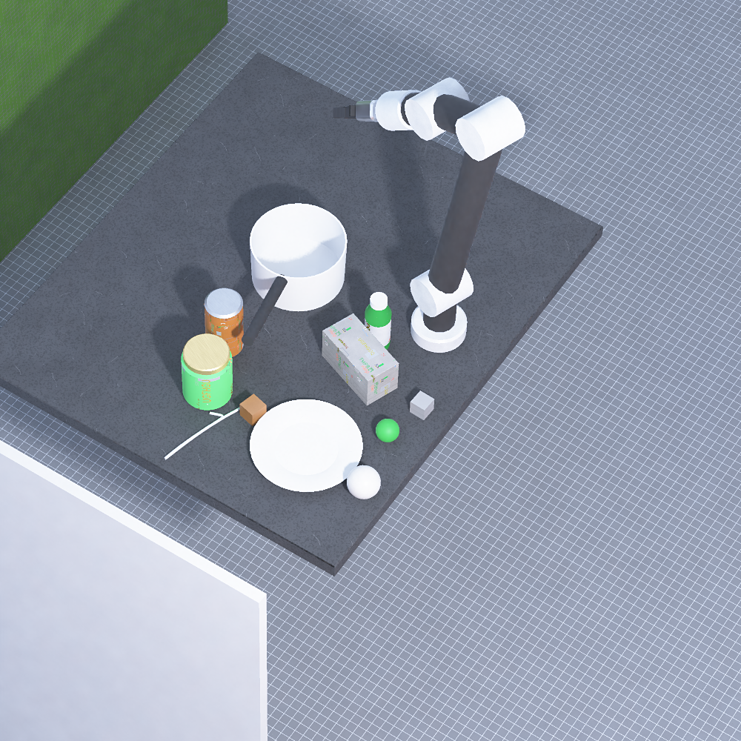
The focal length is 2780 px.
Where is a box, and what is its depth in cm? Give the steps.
Location: (360, 359)
Edges: (330, 326), (389, 392)
Size in the image = √((389 − 330)² + (392 − 326)²) = 89 px
True size ≈ 15.1 cm
Depth = focal length × true size / size in the image = 2780 × 15.1 / 89 = 471.7 cm
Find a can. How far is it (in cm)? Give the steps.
Location: (225, 317)
Edges: (205, 322), (243, 322)
Size in the image = 243 − 205 = 38 px
True size ≈ 6.4 cm
Depth = focal length × true size / size in the image = 2780 × 6.4 / 38 = 468.2 cm
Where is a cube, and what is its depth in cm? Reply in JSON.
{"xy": [253, 409], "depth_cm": 470.9}
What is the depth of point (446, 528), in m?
5.62
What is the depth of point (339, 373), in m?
4.79
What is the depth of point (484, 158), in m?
4.35
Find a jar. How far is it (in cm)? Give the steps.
Location: (207, 372)
Edges: (205, 333), (208, 409)
Size in the image = √((208 − 205)² + (409 − 333)²) = 76 px
True size ≈ 13.2 cm
Depth = focal length × true size / size in the image = 2780 × 13.2 / 76 = 482.8 cm
